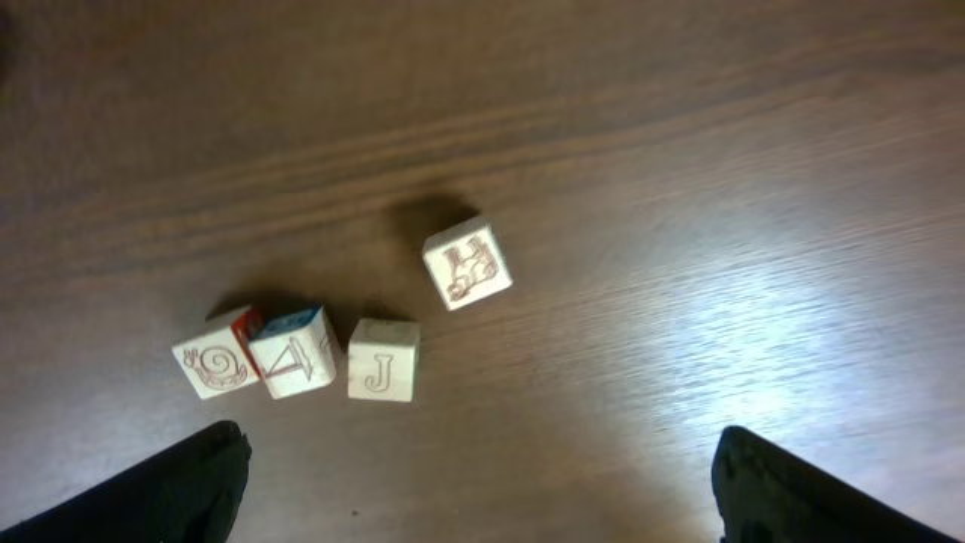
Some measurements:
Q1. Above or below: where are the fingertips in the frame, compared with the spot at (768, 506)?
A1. Above.

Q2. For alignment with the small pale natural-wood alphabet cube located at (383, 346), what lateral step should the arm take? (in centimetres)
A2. Left 4.4 centimetres.

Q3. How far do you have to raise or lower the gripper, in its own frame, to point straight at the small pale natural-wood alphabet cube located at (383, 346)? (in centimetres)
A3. Down 5.3 centimetres.

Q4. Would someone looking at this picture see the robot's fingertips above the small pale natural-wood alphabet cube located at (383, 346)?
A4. No.

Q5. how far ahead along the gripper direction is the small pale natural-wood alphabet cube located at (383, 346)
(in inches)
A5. About 4.6 inches.

